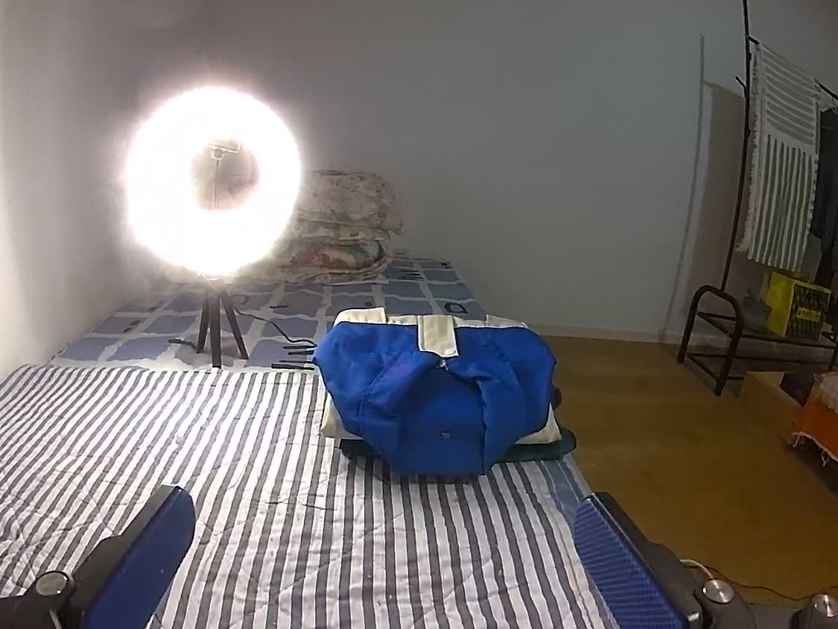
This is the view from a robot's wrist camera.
Test: the large blue garment width greater than 0.1 metres? True or false? true
Which one is less deep in the scene, the clothes rack or the large blue garment? the large blue garment
Give the true size of the large blue garment along its longest axis. 0.276 metres
